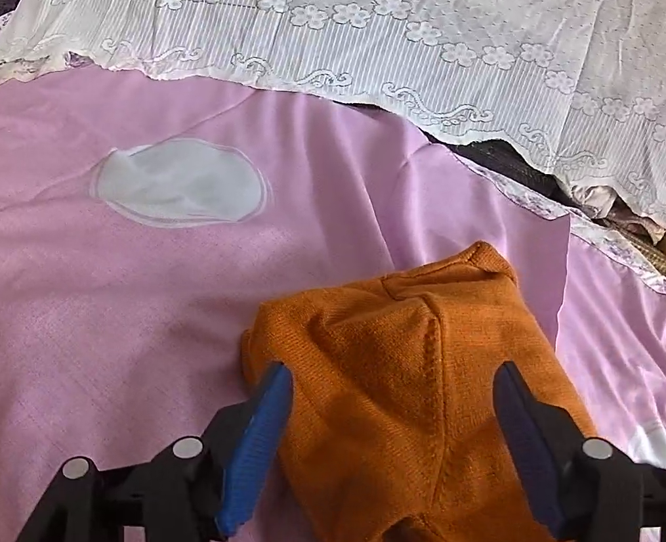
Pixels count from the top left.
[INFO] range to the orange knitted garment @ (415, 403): 0.171 meters
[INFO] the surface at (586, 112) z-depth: 0.527 meters
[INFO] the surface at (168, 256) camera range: 0.244 meters
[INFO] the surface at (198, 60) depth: 0.506 meters
